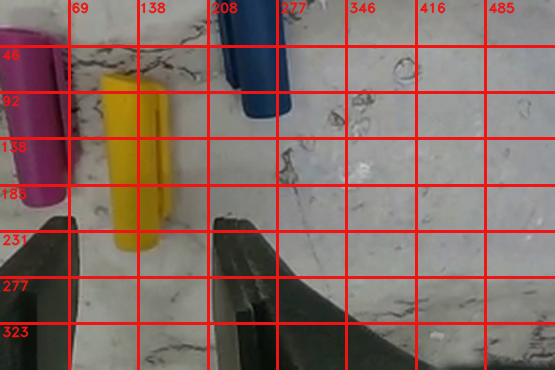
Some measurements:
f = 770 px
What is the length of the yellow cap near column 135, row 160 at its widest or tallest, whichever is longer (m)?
0.041 meters

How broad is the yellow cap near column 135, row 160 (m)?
0.015 meters

